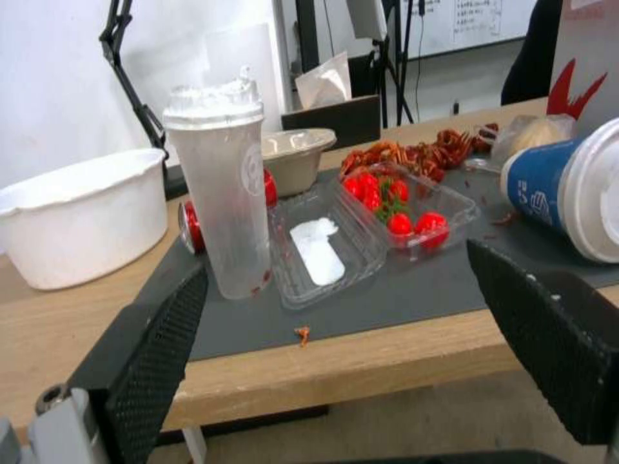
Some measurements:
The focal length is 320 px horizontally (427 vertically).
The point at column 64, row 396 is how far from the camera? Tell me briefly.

Around 6.4 cm.

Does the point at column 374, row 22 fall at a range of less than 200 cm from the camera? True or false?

true

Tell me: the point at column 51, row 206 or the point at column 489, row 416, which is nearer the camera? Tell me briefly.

That would be the point at column 51, row 206.

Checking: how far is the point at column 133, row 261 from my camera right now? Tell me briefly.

That's 42.2 cm.

